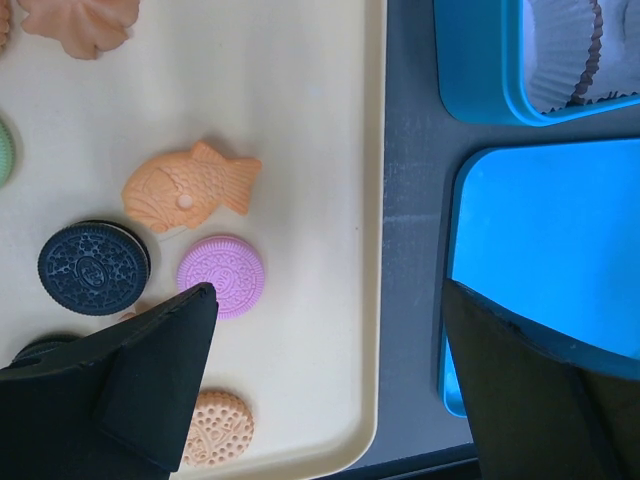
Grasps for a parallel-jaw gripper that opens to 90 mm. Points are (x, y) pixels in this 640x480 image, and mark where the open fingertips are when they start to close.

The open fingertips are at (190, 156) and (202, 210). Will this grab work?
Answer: No

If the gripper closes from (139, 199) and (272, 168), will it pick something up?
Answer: No

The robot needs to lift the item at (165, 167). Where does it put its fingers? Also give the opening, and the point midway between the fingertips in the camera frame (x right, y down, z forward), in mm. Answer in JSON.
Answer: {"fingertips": [[181, 119], [210, 242]], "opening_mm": 60, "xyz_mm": [-61, -27, 186]}

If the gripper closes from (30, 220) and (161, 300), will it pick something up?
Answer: Yes

